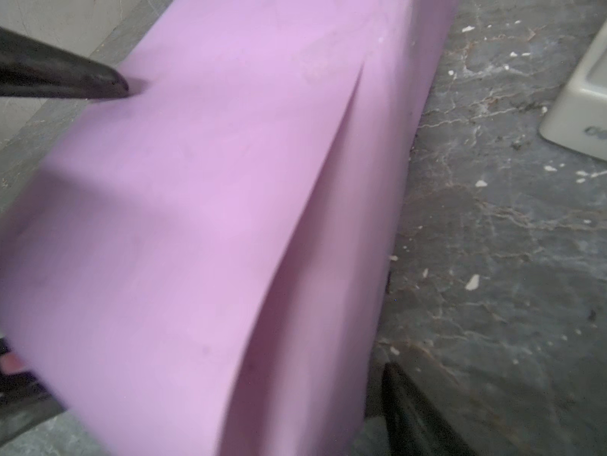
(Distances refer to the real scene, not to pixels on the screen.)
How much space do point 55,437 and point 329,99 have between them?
0.691ft

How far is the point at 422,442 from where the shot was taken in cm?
6.1

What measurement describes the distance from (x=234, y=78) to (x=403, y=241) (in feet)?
0.303

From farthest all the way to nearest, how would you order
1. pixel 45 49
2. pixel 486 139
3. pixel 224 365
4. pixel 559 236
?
pixel 486 139, pixel 559 236, pixel 45 49, pixel 224 365

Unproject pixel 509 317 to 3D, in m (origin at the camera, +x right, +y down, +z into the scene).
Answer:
(0.076, 0.031, 0.092)

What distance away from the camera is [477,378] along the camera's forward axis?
88 mm

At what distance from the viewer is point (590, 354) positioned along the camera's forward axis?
8.1 centimetres

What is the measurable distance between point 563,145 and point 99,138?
0.186m

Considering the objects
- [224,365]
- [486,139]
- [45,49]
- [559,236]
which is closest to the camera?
[224,365]

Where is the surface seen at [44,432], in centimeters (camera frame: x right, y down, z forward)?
(-14.5, 10.7, 14.5)

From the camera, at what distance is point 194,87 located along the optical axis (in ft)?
0.274

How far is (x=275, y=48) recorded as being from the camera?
79 mm

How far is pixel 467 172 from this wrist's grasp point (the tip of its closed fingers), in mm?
112

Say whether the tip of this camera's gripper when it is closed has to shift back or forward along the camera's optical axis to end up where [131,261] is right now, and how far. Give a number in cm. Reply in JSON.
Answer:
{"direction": "back", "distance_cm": 4.0}

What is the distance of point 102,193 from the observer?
0.072 m

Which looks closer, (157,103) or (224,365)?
(224,365)

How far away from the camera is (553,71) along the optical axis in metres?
0.128

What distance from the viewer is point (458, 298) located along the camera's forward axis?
10.0cm

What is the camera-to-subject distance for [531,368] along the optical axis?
0.084 m

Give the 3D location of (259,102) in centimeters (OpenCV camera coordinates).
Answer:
(-1.2, -3.1, 6.7)

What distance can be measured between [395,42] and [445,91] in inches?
4.14

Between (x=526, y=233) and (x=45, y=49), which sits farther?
(x=526, y=233)

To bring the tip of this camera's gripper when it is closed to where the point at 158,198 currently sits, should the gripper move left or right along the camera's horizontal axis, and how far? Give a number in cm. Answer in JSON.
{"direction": "left", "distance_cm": 3.6}

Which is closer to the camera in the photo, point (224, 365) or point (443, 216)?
point (224, 365)

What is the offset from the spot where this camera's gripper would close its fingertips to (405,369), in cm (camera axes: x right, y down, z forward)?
(3.8, 0.0, 0.2)

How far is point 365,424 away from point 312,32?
4.97 inches

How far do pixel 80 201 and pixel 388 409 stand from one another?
4.49 inches
